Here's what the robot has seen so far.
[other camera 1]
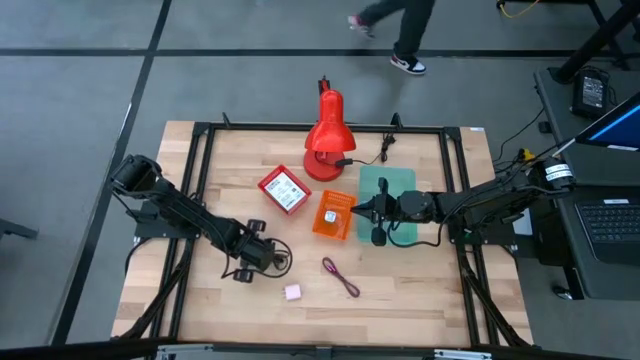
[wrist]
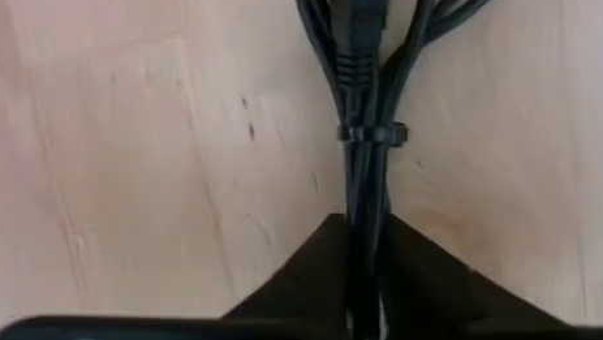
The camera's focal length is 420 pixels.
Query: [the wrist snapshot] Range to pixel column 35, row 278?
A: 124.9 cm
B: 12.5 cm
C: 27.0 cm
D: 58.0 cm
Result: B
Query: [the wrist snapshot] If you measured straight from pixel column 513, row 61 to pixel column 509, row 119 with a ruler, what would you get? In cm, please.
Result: 1.4 cm.
